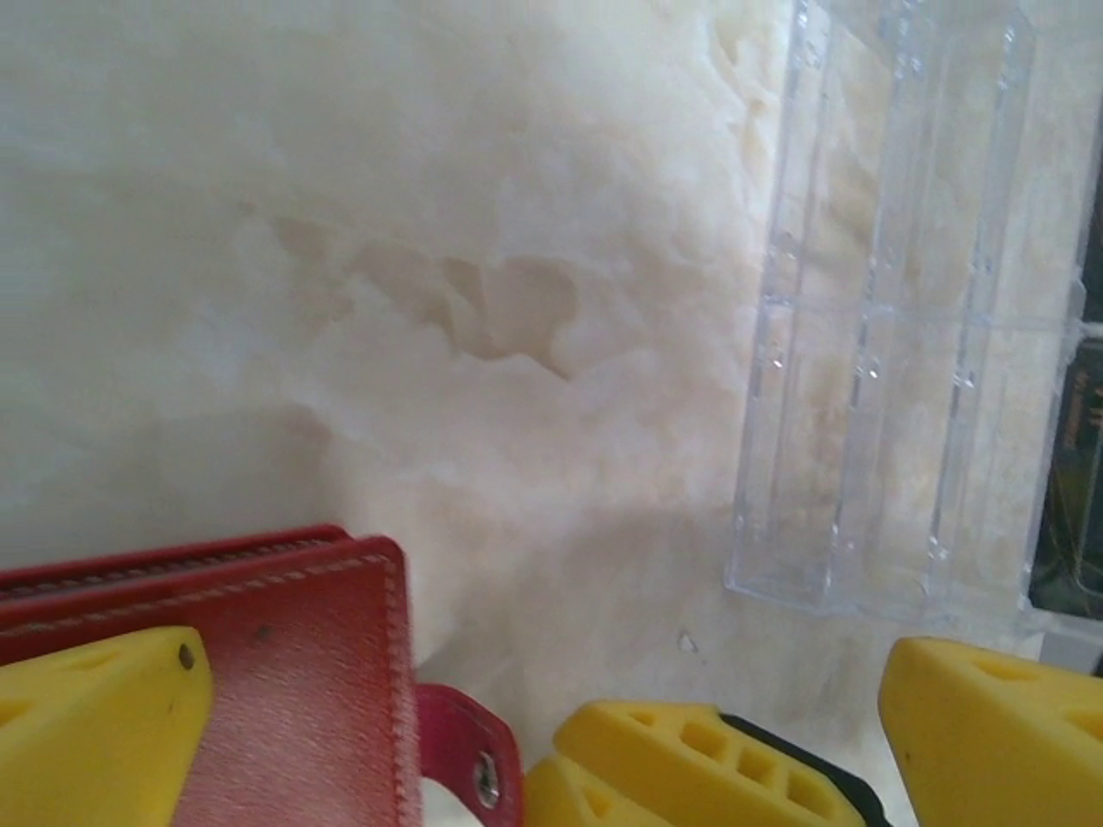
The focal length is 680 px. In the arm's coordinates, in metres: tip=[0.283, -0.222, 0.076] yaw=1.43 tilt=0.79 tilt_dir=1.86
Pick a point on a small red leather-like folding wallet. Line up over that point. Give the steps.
Small red leather-like folding wallet: pixel (323, 733)
Spot straight below the gripper: (392, 579)
Error right in the image ≈ -0.014 m
Error up in the image ≈ -0.025 m
Image right, in the arm's axes = (cos(yaw), sin(yaw)) = (cos(1.43), sin(1.43)) = (0.140, 0.990)
Image up, in the arm's axes = (-sin(yaw), cos(yaw)) = (-0.990, 0.140)
Move = error right × image right + error up × image up = -0.014 × (0.140, 0.990) + (-0.025) × (-0.990, 0.140) = (0.023, -0.017) m
New position = tip + move = (0.283, -0.222) + (0.023, -0.017) = (0.306, -0.239) m
Length of the move = √(0.023² + (-0.017)²) = 0.029 m
Lined up before moving (within 0.02 m)? 0.029 ≥ 0.02, so no
